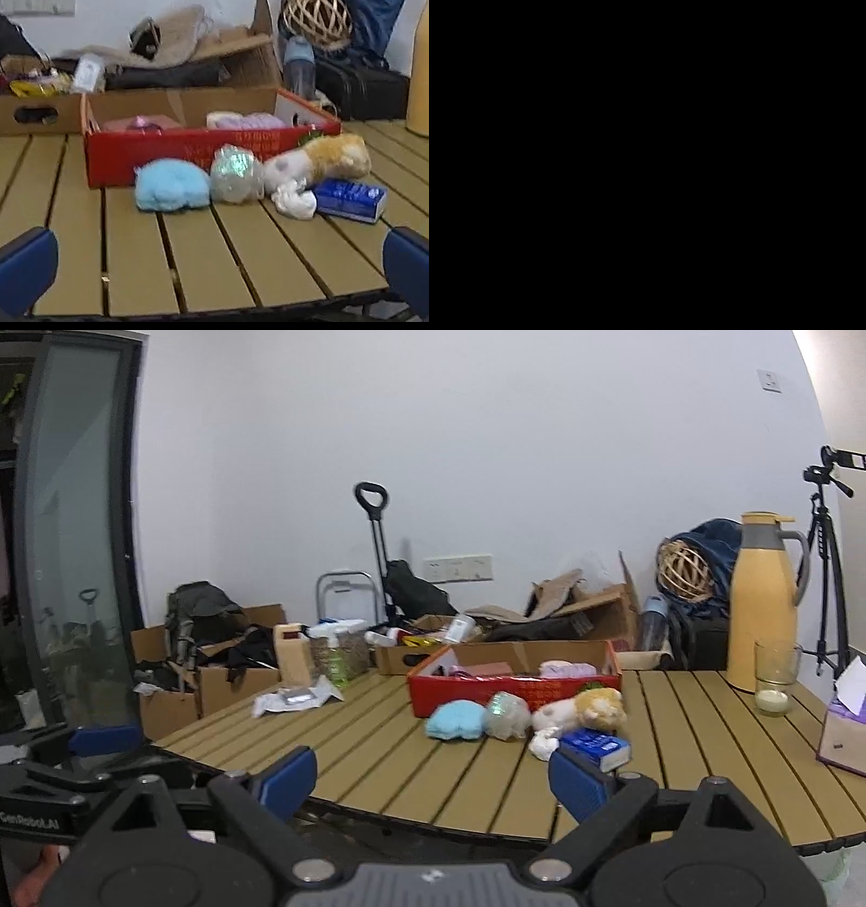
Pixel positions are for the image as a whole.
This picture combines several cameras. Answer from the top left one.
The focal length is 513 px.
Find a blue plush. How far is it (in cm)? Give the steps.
Position in the image: (172, 187)
Edge pixels: (134, 186), (211, 184)
Size in the image = √((211 − 134)² + (186 − 184)²) = 77 px
Real size ≈ 8.3 cm
Depth = focal length × real size ÷ size in the image = 513 × 8.3 ÷ 77 = 55.3 cm
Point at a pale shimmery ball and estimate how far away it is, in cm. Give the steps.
Position in the image: (236, 173)
Edge pixels: (234, 146), (238, 204)
Size in the image = √((238 − 234)² + (204 − 146)²) = 58 px
Real size ≈ 6.4 cm
Depth = focal length × real size ÷ size in the image = 513 × 6.4 ÷ 58 = 56.6 cm
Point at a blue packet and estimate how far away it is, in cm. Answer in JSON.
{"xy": [350, 198], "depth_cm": 52.9}
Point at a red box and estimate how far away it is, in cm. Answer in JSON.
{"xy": [204, 152], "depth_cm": 61.1}
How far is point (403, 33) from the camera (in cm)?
154.0
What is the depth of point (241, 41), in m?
1.01
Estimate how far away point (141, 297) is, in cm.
38.2
